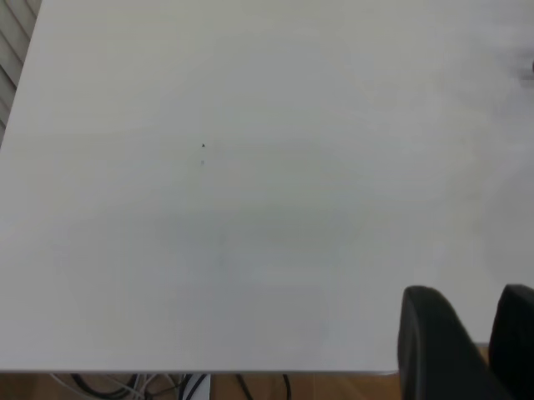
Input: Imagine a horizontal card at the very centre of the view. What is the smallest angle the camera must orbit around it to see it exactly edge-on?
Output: Around 63°
